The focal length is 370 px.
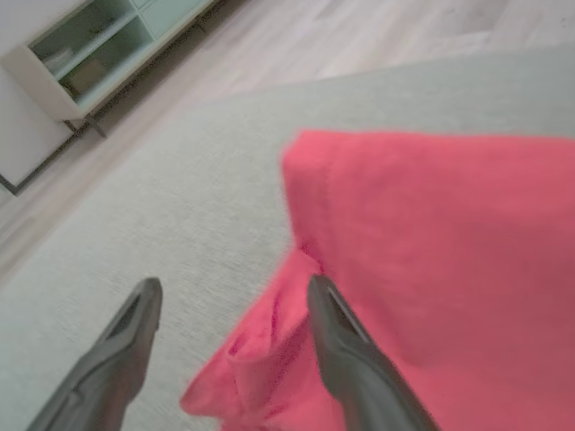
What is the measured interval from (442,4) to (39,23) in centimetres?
178.1

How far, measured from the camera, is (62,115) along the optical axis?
1.809 metres

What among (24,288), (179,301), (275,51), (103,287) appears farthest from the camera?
(275,51)

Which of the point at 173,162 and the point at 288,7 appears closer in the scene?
the point at 173,162

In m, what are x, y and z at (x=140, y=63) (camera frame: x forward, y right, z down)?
(1.818, -0.719, -0.751)

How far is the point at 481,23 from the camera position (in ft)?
3.335

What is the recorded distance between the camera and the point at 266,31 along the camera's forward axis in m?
1.759

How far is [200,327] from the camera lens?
0.572 ft

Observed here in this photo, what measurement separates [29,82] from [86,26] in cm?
40.9

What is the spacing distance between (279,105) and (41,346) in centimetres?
26.4

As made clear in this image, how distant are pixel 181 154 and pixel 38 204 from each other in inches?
65.04

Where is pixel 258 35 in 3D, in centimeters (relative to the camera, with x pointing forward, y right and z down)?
(176.7, -14.0, -80.8)

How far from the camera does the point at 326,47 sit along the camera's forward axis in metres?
1.340

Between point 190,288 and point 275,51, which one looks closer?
point 190,288

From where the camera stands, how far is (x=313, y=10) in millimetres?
1647

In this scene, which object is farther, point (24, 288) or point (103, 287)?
point (24, 288)

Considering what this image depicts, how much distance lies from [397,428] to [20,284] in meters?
0.378

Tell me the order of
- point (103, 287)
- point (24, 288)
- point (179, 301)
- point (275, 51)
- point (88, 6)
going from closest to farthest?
1. point (179, 301)
2. point (103, 287)
3. point (24, 288)
4. point (275, 51)
5. point (88, 6)

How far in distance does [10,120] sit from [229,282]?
2.141 metres

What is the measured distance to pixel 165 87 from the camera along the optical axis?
1899mm

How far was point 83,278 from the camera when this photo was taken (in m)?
0.264

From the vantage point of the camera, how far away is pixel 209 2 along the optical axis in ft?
6.641

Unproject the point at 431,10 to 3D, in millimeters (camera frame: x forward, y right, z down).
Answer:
(1181, 401, -576)
